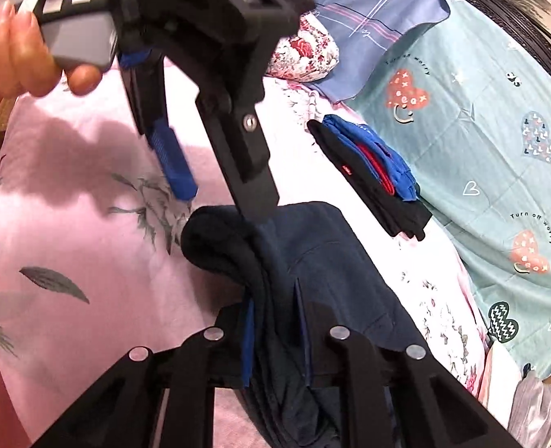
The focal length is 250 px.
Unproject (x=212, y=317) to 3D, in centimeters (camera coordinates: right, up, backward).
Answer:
(-3.9, -5.7, -14.2)

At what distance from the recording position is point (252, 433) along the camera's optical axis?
0.346 ft

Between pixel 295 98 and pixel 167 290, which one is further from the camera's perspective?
pixel 295 98

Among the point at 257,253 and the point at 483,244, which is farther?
the point at 483,244

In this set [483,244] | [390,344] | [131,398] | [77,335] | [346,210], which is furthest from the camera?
[483,244]

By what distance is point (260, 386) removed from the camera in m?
0.110

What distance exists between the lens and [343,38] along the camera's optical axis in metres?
0.656

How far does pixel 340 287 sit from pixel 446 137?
631mm

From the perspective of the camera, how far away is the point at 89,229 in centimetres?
11.6

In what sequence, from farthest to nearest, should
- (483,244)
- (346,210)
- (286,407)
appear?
(483,244), (346,210), (286,407)

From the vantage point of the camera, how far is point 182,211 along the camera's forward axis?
17.9 cm

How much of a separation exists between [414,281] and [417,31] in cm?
71.8

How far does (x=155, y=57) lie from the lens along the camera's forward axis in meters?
0.103

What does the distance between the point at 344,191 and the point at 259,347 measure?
34.8 cm

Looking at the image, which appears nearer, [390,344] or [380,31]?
[390,344]

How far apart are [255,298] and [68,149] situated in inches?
6.56

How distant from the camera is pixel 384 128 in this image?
0.679 meters

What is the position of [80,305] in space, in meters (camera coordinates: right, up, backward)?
(-0.095, -0.040, -0.090)

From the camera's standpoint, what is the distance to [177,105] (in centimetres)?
26.8

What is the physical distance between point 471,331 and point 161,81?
0.728m

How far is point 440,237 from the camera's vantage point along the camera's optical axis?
534 millimetres

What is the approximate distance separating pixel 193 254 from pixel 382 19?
88.4 centimetres

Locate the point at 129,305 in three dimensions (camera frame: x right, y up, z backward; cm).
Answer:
(-7.7, -4.3, -11.1)
